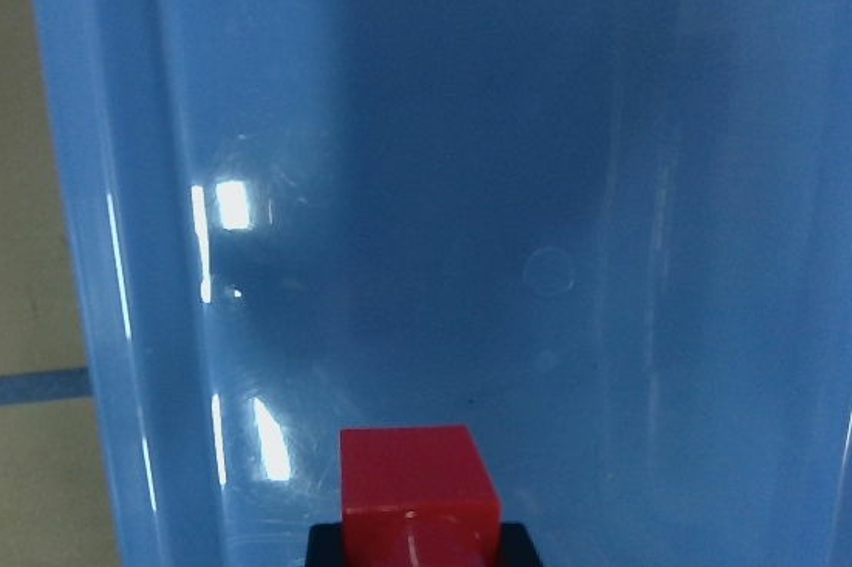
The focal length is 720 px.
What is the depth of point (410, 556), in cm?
13.0
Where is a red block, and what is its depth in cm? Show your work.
Position in the image: (421, 499)
Opposite edges: (347, 555), (497, 550)
Size in the image = sqrt((497 - 347)**2 + (555 - 550)**2) = 150 px
Actual size ~ 2.9 cm
Depth = focal length * actual size / size in the image = 720 * 2.9 / 150 = 13.9 cm
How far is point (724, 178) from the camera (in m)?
0.21
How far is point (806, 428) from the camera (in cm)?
24.1
